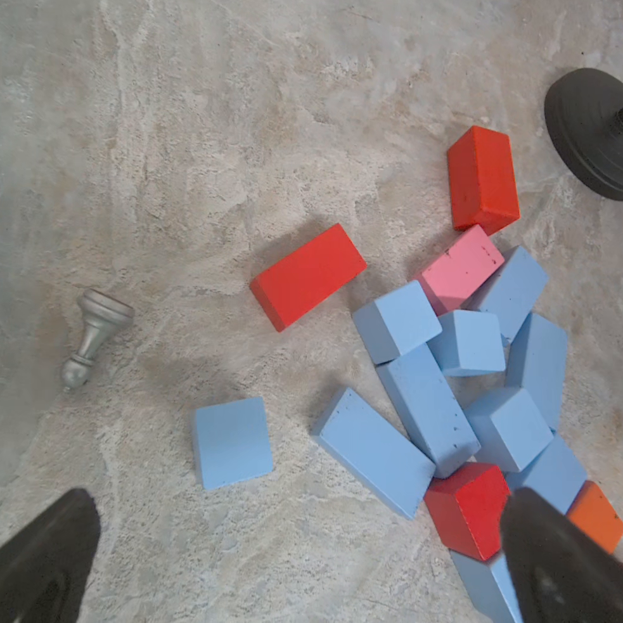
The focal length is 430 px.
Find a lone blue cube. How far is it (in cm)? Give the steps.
Position in the image: (232, 442)
Edge pixels: (195, 450), (269, 437)
Size in pixels = √((269 − 195)² + (450 − 437)²) = 75 px
Real size ≈ 3.0 cm
Distance = focal length × real size ÷ size in pixels = 430 × 3.0 ÷ 75 = 17.2 cm
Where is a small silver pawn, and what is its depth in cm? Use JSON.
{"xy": [94, 345], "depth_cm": 18.5}
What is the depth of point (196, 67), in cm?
25.5
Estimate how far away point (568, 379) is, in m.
0.268
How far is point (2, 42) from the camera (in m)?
0.224
